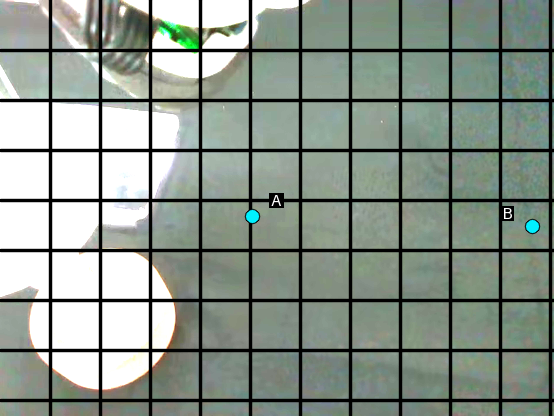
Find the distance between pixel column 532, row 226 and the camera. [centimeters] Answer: 36.9 centimetres
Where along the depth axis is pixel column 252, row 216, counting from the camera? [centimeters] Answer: 38.9 centimetres
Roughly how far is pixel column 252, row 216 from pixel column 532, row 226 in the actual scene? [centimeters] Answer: 19.6 centimetres
